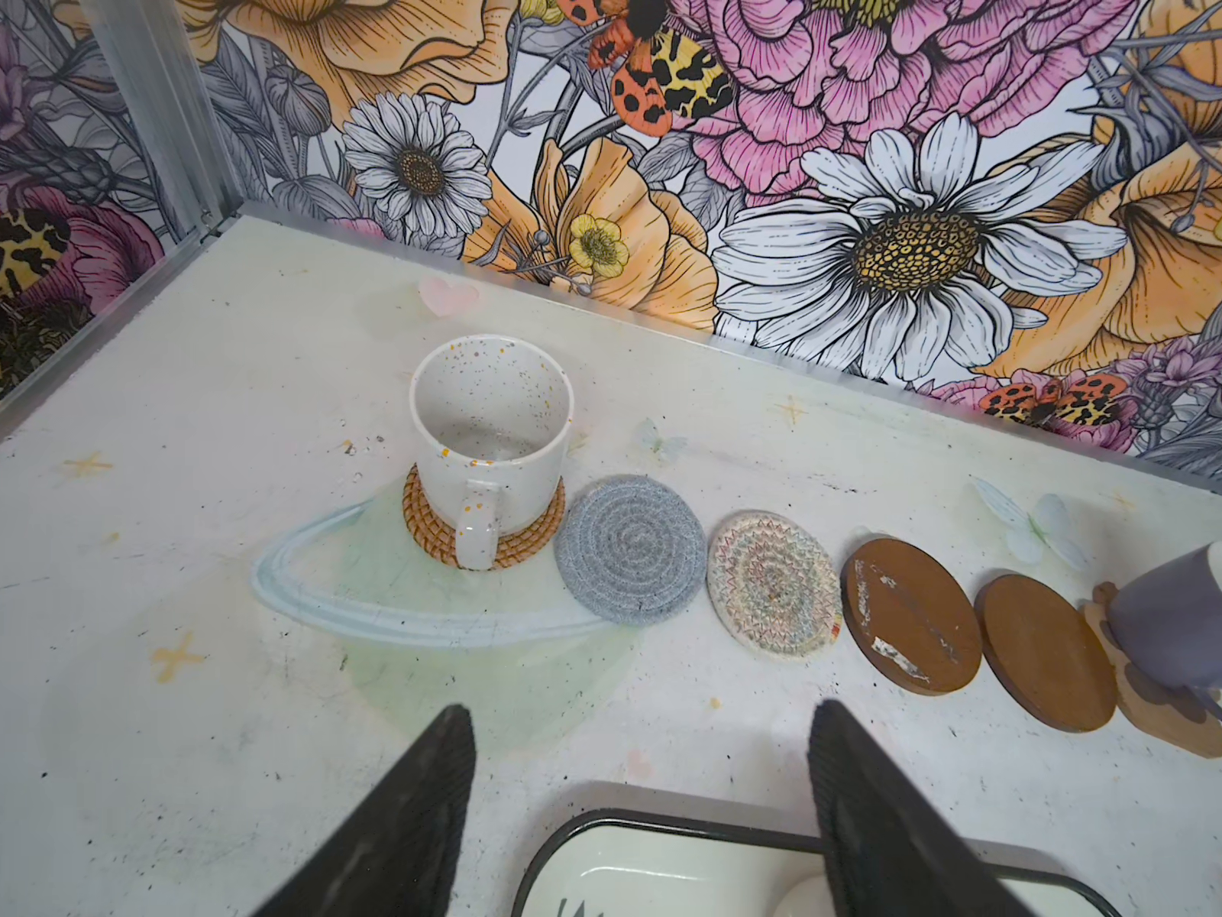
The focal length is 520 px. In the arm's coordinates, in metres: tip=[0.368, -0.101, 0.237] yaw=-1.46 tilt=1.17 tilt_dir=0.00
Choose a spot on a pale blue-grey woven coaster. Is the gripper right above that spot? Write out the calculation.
Pale blue-grey woven coaster: at (628, 547)
Going straight down, the gripper lands at: (529, 842)
Gap right in the image ≈ 0.047 m
Gap up in the image ≈ 0.158 m
Image right, in the arm's axes = (cos(yaw), sin(yaw)) = (cos(-1.46), sin(-1.46)) = (0.111, -0.994)
Image up, in the arm's axes = (-sin(yaw), cos(yaw)) = (0.994, 0.111)
Move = gap right × image right + gap up × image up = 0.047 × (0.111, -0.994) + 0.158 × (0.994, 0.111) = (0.162, -0.029) m
New position = tip + move = (0.368, -0.101) + (0.162, -0.029) = (0.530, -0.130) m
Length of the move = √(0.162² + (-0.029)²) = 0.165 m
Lined up (within 0.02 m)? 0.165 ≥ 0.02, so no
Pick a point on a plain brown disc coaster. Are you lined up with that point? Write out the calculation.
Plain brown disc coaster: at (1046, 650)
Going straight down, the gripper lands at: (529, 842)
Gap right in the image ≈ 0.377 m
Gap up in the image ≈ 0.114 m
Image right, in the arm's axes = (cos(yaw), sin(yaw)) = (cos(-1.46), sin(-1.46)) = (0.111, -0.994)
Image up, in the arm's axes = (-sin(yaw), cos(yaw)) = (0.994, 0.111)
Move = gap right × image right + gap up × image up = 0.377 × (0.111, -0.994) + 0.114 × (0.994, 0.111) = (0.155, -0.362) m
New position = tip + move = (0.368, -0.101) + (0.155, -0.362) = (0.523, -0.463) m
Length of the move = √(0.155² + (-0.362)²) = 0.394 m
Lined up (within 0.02 m)? 0.394 ≥ 0.02, so no
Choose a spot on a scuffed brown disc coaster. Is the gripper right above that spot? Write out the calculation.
Scuffed brown disc coaster: at (910, 616)
Going straight down, the gripper lands at: (529, 842)
Gap right in the image ≈ 0.261 m
Gap up in the image ≈ 0.128 m
Image right, in the arm's axes = (cos(yaw), sin(yaw)) = (cos(-1.46), sin(-1.46)) = (0.111, -0.994)
Image up, in the arm's axes = (-sin(yaw), cos(yaw)) = (0.994, 0.111)
Move = gap right × image right + gap up × image up = 0.261 × (0.111, -0.994) + 0.128 × (0.994, 0.111) = (0.156, -0.245) m
New position = tip + move = (0.368, -0.101) + (0.156, -0.245) = (0.524, -0.346) m
Length of the move = √(0.156² + (-0.245)²) = 0.290 m
Lined up (within 0.02 m)? 0.290 ≥ 0.02, so no
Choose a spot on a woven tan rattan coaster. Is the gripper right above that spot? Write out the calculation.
Woven tan rattan coaster: at (521, 539)
Going straight down, the gripper lands at: (529, 842)
Gap right in the image ≈ -0.026 m
Gap up in the image ≈ 0.153 m
Image right, in the arm's axes = (cos(yaw), sin(yaw)) = (cos(-1.46), sin(-1.46)) = (0.111, -0.994)
Image up, in the arm's axes = (-sin(yaw), cos(yaw)) = (0.994, 0.111)
Move = gap right × image right + gap up × image up = -0.026 × (0.111, -0.994) + 0.153 × (0.994, 0.111) = (0.149, 0.043) m
New position = tip + move = (0.368, -0.101) + (0.149, 0.043) = (0.517, -0.058) m
Length of the move = √(0.149² + 0.043²) = 0.155 m
Lined up (within 0.02 m)? 0.155 ≥ 0.02, so no
